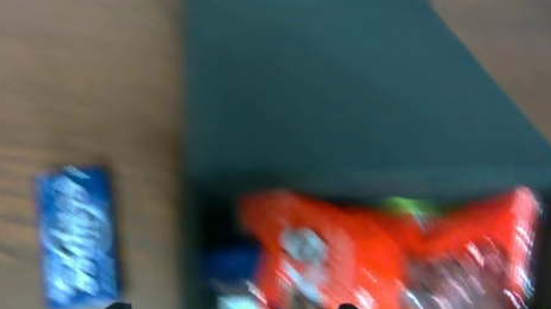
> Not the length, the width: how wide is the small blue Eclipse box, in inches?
1.5 in
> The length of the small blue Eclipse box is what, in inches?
3.1 in
